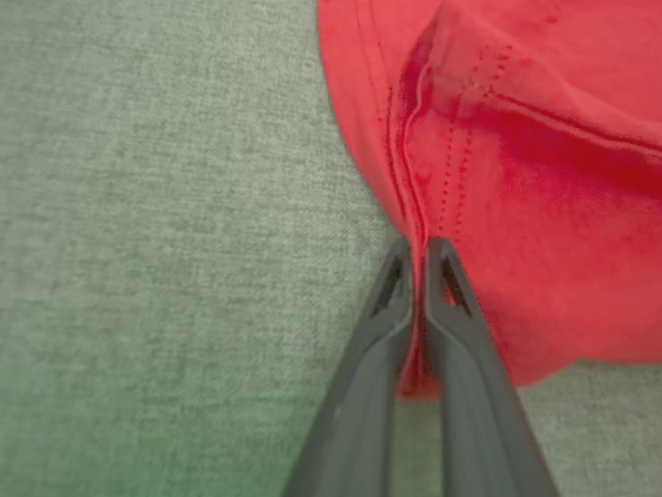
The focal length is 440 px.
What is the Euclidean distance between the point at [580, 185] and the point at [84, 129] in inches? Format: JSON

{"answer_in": 5.0}

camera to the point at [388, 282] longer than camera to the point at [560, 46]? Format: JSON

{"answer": false}

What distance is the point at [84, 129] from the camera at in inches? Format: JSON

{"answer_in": 4.2}

